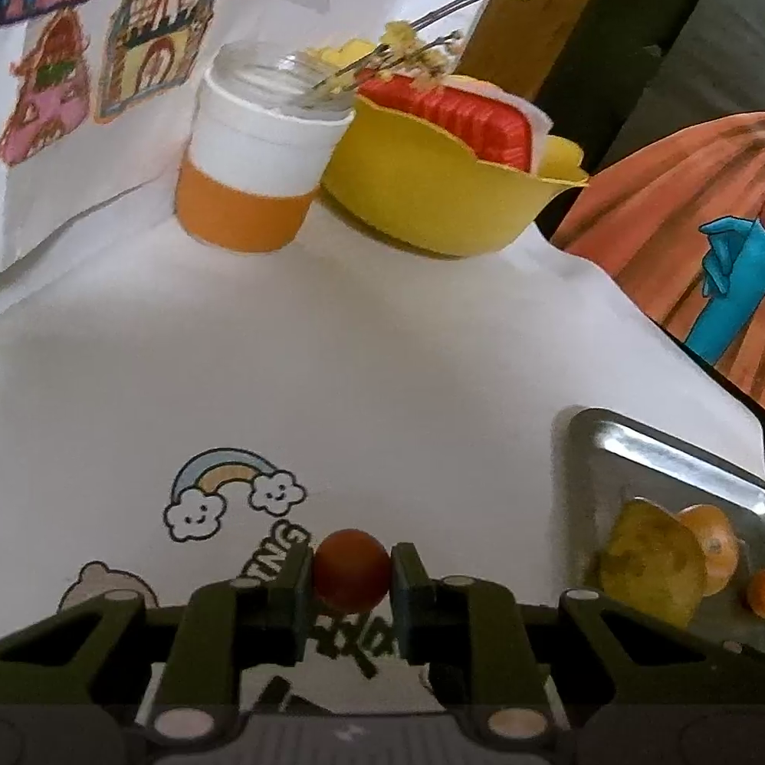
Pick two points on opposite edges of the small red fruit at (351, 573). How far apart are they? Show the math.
True span ≈ 2.2 cm
Edges: (349, 529), (354, 613)
Span in pixels = √((354 − 349)² + (613 − 529)²) = 84 px
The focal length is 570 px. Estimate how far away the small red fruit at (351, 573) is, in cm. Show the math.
Distance = focal length × true span ÷ span in pixels = 570 × 2.2 ÷ 84 = 14.9 cm
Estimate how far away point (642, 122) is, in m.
0.56
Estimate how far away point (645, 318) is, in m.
0.48
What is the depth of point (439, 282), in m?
0.37
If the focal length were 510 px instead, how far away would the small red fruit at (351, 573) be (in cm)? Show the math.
Distance = focal length × true span ÷ span in pixels = 510 × 2.2 ÷ 84 = 13.4 cm
